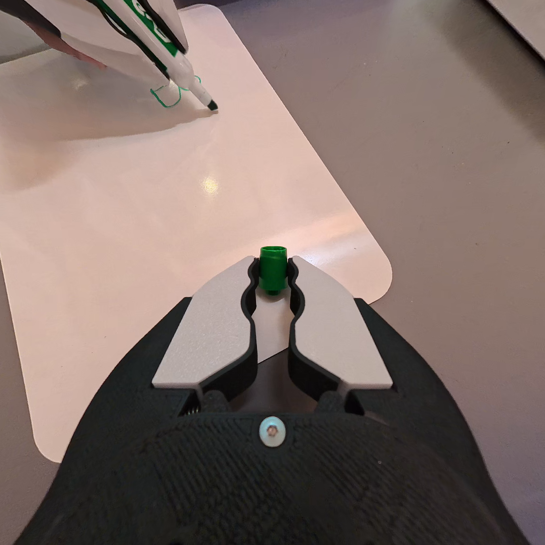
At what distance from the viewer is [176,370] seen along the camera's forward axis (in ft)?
0.219

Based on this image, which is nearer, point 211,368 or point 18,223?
point 211,368

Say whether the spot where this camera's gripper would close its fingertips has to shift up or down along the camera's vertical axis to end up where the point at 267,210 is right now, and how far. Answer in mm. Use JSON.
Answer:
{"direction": "up", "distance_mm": 37}

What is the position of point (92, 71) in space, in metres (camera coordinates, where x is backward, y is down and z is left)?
(-0.200, -0.176, 0.158)

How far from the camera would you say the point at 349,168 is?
0.175 meters

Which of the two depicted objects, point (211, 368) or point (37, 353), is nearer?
point (211, 368)

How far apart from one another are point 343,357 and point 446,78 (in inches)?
10.67

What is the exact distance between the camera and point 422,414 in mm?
57

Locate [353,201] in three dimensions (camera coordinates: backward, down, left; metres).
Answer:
(-0.167, -0.052, -0.060)

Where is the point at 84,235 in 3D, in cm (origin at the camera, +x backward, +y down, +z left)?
(-15.7, -2.6, 12.9)

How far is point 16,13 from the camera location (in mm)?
121

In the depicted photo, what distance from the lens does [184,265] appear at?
152 millimetres

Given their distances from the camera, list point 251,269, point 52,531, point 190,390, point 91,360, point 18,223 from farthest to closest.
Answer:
point 18,223 → point 91,360 → point 251,269 → point 190,390 → point 52,531

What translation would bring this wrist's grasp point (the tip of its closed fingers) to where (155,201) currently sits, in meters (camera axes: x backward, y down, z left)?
(-0.020, -0.043, 0.085)

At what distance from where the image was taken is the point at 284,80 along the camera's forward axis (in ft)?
0.656

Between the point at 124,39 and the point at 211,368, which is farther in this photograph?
the point at 124,39

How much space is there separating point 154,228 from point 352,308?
0.141 m

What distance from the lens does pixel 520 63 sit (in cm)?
20.7

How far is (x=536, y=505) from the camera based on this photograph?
0.118 m

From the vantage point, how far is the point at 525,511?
117 millimetres

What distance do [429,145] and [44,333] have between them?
300mm

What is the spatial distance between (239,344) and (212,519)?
0.041 metres

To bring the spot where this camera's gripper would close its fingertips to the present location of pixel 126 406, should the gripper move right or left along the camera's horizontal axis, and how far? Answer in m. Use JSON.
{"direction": "left", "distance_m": 0.038}

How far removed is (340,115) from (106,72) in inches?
8.13

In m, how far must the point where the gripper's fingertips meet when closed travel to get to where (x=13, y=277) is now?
0.170

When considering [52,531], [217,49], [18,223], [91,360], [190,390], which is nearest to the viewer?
[52,531]

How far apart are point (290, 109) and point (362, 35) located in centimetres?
11.5
